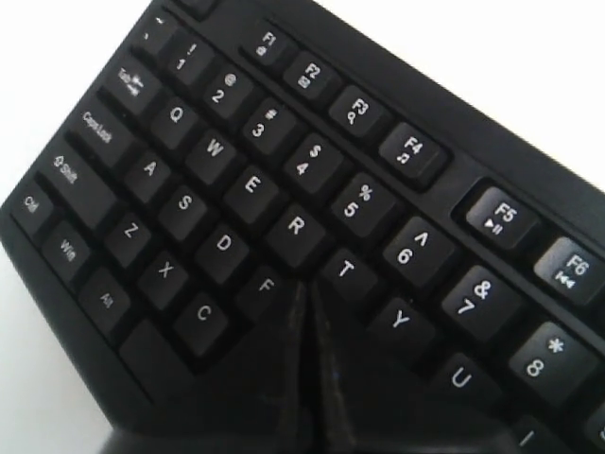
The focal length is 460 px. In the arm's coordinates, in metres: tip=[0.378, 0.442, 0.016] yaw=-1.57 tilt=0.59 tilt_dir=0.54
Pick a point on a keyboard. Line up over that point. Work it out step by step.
Keyboard: at (250, 150)
Spot straight below the gripper: (315, 335)
Error right in the picture ~ -0.022 m
Error up in the picture ~ 0.054 m
Picture right, in the arm's axes = (cos(yaw), sin(yaw)) = (cos(-1.57), sin(-1.57)) = (0.001, -1.000)
Picture up, in the arm's axes = (-sin(yaw), cos(yaw)) = (1.000, 0.001)
Move = error right * picture right + error up * picture up = -0.022 * (0.001, -1.000) + 0.054 * (1.000, 0.001) = (0.054, 0.022) m
New position = tip + move = (0.378, 0.442) + (0.054, 0.022) = (0.432, 0.464) m
Distance to move = sqrt(0.054**2 + 0.022**2) = 0.058 m
Already lined up (within 0.02 m)? 0.058 >= 0.02, so no
